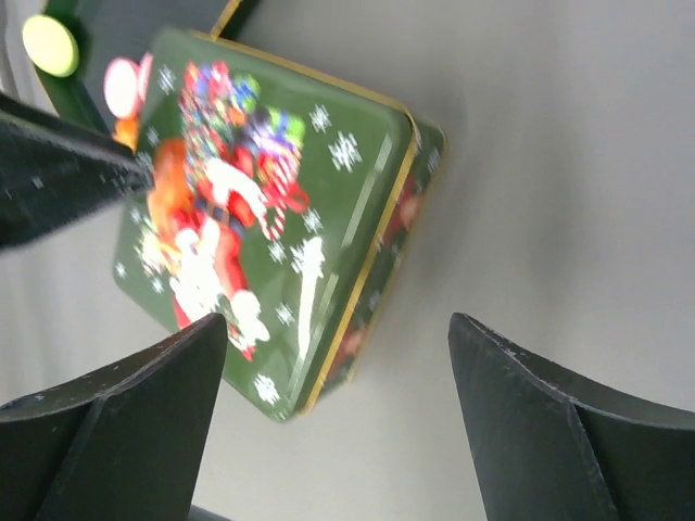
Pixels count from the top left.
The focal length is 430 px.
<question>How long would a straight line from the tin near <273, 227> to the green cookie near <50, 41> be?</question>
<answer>About 32 centimetres, straight-line.</answer>
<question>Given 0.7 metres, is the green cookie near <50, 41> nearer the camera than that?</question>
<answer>Yes.</answer>
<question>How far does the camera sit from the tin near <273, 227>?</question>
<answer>Somewhere near 21 centimetres.</answer>
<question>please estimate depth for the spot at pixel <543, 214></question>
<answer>Somewhere near 20 centimetres.</answer>
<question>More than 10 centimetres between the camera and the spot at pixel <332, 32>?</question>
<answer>Yes.</answer>
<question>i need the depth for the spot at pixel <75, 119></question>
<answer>37 centimetres from the camera.</answer>
